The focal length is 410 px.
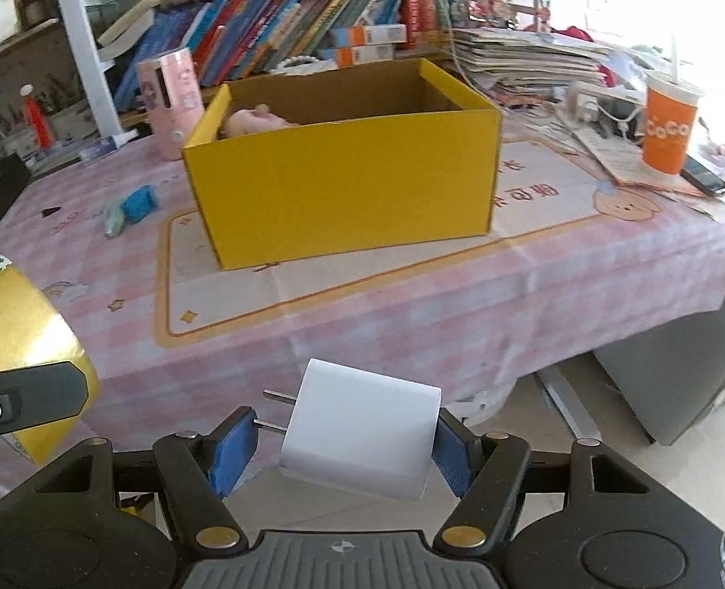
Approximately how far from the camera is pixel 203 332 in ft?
0.983

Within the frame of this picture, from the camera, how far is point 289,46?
0.744 meters

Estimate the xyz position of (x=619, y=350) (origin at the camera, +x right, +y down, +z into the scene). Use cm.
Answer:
(70.7, 14.2, 98.7)

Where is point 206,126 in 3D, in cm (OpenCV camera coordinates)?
(-13.3, -14.8, 32.6)

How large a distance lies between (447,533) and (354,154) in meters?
0.277

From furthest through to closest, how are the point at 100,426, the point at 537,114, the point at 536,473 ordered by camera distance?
1. the point at 537,114
2. the point at 100,426
3. the point at 536,473

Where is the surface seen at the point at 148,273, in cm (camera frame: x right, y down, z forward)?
(-20.1, -2.2, 36.0)

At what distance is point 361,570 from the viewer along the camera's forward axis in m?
0.048

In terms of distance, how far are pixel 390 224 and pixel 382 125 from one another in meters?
0.089

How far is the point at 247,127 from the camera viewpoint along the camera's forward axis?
0.368 metres

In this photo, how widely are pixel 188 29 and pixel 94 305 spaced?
62.4cm

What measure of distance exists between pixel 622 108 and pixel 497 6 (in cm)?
43.8

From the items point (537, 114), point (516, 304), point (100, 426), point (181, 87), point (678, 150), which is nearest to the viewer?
point (100, 426)

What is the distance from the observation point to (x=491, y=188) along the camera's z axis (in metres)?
0.334

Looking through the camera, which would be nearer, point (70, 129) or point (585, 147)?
point (585, 147)

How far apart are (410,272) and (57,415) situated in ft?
0.901

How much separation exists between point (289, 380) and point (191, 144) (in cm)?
19.9

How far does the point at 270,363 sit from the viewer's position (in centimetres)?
30.6

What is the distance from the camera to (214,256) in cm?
37.0

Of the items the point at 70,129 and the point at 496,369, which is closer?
the point at 496,369

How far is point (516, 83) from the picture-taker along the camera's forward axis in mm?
647

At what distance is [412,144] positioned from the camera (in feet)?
0.972
